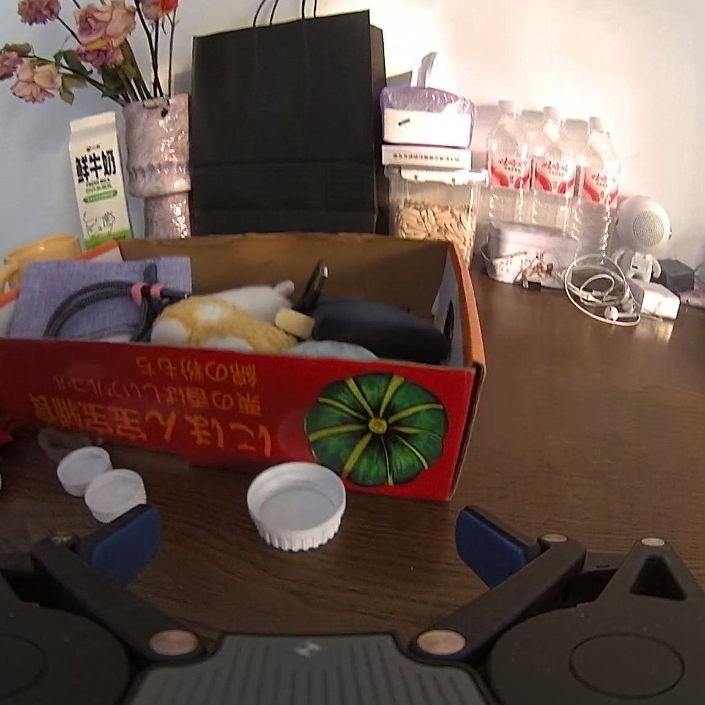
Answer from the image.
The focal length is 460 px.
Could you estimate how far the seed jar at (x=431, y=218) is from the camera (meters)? 0.487 m.
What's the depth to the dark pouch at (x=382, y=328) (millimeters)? 223 mm.
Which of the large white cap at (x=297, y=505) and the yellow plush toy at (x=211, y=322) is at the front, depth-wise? The large white cap.
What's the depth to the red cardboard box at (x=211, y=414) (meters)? 0.202 m.
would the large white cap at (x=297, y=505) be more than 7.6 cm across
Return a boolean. False
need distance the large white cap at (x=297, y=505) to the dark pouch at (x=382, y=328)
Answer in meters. 0.097 m.
